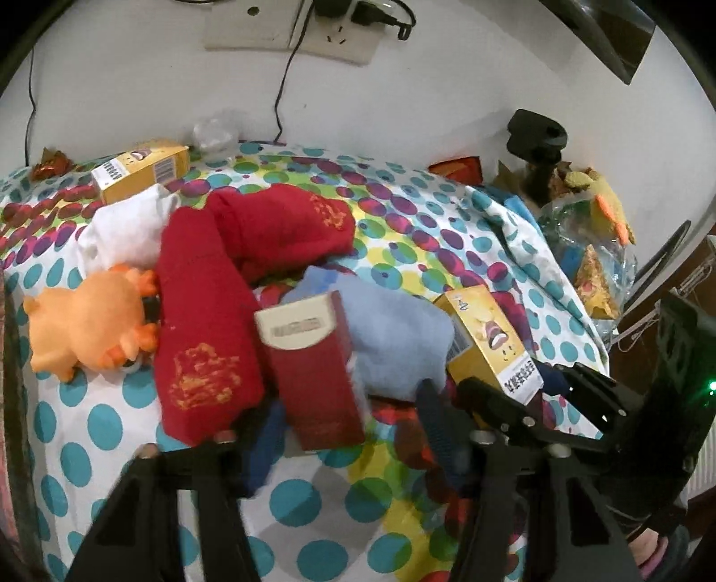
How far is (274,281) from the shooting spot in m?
0.17

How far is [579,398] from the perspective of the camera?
13.2 cm

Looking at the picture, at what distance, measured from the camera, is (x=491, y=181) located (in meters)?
0.37

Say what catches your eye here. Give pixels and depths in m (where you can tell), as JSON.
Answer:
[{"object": "orange plush toy", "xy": [85, 331]}, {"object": "red box", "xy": [313, 375], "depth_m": 0.098}]

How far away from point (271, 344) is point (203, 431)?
1.68 inches

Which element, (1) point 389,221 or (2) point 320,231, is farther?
(1) point 389,221

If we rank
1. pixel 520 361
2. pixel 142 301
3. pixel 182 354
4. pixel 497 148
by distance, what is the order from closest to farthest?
pixel 182 354 → pixel 142 301 → pixel 520 361 → pixel 497 148

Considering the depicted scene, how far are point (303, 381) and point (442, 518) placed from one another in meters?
0.11

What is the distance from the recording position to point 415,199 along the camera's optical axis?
0.27 meters

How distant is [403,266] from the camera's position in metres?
0.21

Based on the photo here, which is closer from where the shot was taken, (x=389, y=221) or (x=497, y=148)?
(x=389, y=221)

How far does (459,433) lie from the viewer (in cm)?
7.7

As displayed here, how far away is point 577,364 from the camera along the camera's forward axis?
154 mm

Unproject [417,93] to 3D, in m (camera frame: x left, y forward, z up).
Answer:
(-0.073, 0.235, 0.245)

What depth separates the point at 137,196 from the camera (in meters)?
0.11

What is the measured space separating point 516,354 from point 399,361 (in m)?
0.09

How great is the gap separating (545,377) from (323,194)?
231 mm

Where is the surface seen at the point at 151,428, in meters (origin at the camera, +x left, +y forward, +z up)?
(0.098, 0.097, -0.058)
